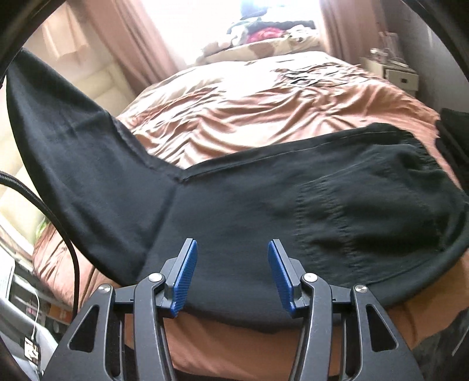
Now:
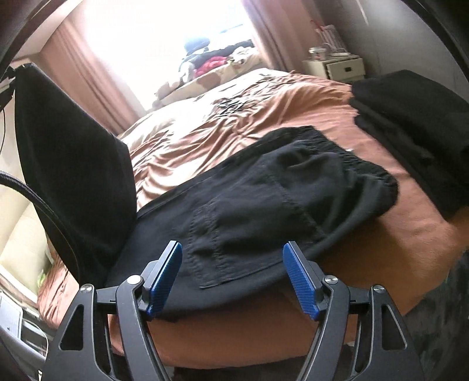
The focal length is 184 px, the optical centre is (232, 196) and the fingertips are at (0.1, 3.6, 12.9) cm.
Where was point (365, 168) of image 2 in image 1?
[464, 196]
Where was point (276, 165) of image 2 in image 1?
[398, 162]
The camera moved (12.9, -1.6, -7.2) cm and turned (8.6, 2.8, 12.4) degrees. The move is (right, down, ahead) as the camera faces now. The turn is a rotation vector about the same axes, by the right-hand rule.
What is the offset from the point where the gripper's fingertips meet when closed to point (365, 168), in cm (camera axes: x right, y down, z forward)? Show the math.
In image 1: (464, 196)
Lens distortion: too large to triangulate
Depth by eye ≈ 16.0 cm
Right of the camera ≈ 14.5 cm
Down from the camera ≈ -3.0 cm
Offset = (right, down, depth) - fingertips = (14.5, -3.0, 16.0) - (0.1, 3.6, 12.9) = (14.4, -6.6, 3.1) cm
Would closing now pinch that exact spot? no
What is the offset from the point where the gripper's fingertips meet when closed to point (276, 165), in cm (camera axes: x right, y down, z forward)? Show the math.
In image 1: (398, 162)
Lens distortion: too large to triangulate
Depth by eye ≈ 24.0 cm
Right of the camera ≈ 6.0 cm
Down from the camera ≈ -4.2 cm
Offset = (right, down, depth) - fingertips = (6.0, -4.2, 24.0) - (0.1, 3.6, 12.9) = (5.9, -7.8, 11.1) cm
Would closing now pinch that exact spot? no
